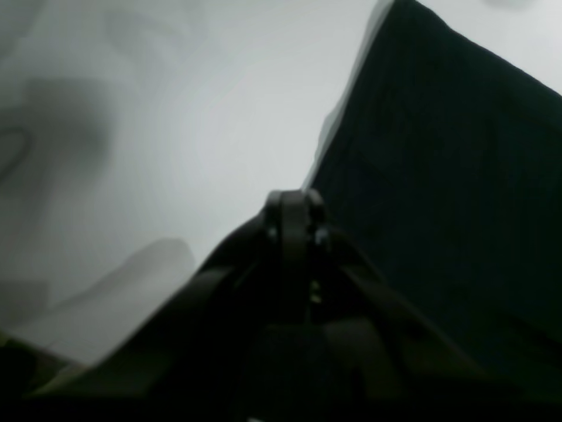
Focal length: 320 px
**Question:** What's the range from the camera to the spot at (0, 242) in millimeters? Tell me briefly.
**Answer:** 210 millimeters or so.

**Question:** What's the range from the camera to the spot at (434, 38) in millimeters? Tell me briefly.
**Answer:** 273 millimeters or so.

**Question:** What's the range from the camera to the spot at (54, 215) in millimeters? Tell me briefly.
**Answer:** 217 millimeters or so.

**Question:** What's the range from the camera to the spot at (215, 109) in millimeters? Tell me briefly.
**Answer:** 242 millimeters or so.

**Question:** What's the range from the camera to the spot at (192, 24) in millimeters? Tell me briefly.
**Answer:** 248 millimeters or so.

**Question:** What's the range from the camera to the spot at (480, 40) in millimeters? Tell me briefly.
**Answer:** 281 millimeters or so.

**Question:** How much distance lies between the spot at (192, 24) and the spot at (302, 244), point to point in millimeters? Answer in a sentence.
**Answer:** The distance is about 228 millimeters.

